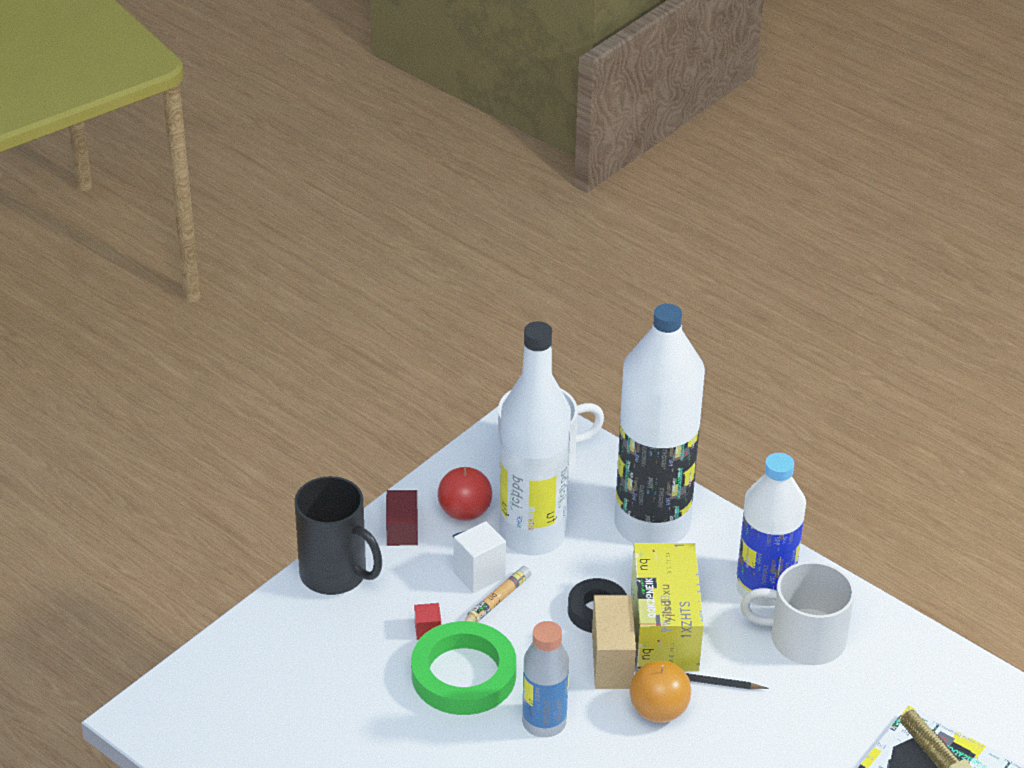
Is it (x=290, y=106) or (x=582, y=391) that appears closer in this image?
(x=582, y=391)

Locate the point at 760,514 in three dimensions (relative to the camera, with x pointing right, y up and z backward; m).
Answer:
(0.267, -0.140, -2.511)

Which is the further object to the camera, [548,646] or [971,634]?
[971,634]

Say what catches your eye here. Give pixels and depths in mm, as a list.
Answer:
- pencil (724, 682): 2500 mm
- bottle (545, 682): 2391 mm

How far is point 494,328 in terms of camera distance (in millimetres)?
3888

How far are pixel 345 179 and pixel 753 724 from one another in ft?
6.409

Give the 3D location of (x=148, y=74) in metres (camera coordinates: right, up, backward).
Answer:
(-0.562, 0.479, -3.620)

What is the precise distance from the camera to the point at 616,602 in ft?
8.230

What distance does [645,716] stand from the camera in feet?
8.022

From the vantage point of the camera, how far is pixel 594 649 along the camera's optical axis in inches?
98.71

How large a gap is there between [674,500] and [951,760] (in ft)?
1.579

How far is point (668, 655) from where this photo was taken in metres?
2.502

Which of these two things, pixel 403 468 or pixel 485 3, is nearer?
pixel 403 468

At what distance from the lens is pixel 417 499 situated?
8.771 feet

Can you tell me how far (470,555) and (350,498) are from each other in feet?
0.486

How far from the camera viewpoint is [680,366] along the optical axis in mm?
2502

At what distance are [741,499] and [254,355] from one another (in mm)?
839

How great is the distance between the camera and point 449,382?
378.5 centimetres
